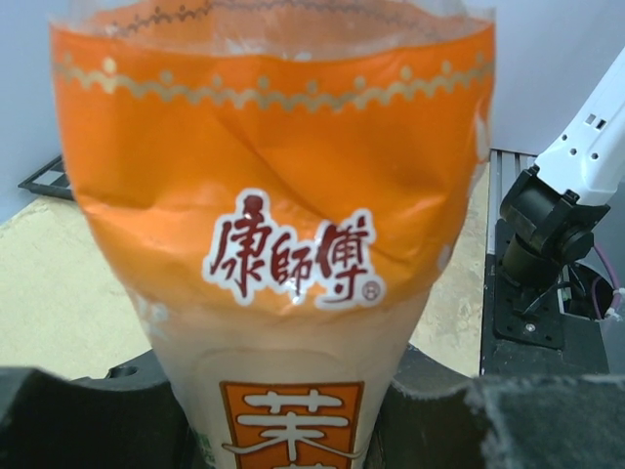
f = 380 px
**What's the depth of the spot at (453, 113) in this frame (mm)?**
approx. 48 mm

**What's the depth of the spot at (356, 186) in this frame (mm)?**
approx. 49 mm

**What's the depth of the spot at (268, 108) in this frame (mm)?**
approx. 45 mm

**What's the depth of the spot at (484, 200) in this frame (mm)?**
approx. 596 mm

